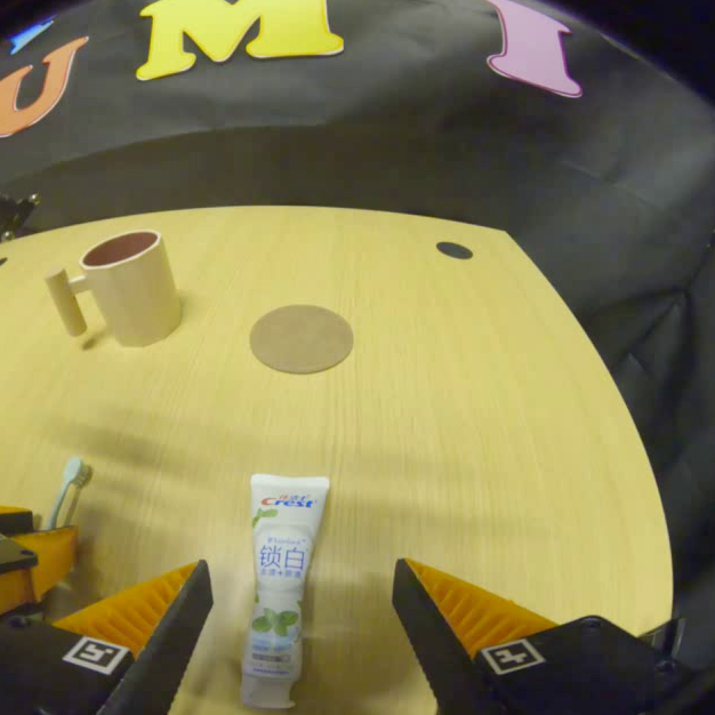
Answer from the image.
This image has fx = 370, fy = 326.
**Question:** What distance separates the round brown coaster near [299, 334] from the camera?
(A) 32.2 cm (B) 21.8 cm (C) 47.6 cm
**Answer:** (A)

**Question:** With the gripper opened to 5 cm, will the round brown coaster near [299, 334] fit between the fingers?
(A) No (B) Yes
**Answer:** (A)

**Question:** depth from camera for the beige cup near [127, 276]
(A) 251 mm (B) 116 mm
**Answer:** (A)

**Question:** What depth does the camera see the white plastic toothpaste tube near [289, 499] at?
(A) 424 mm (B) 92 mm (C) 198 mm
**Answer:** (C)

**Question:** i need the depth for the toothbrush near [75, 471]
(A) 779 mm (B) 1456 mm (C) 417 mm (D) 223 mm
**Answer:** (D)

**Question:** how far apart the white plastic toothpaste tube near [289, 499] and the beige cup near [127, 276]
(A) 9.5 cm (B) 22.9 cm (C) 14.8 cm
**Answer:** (B)

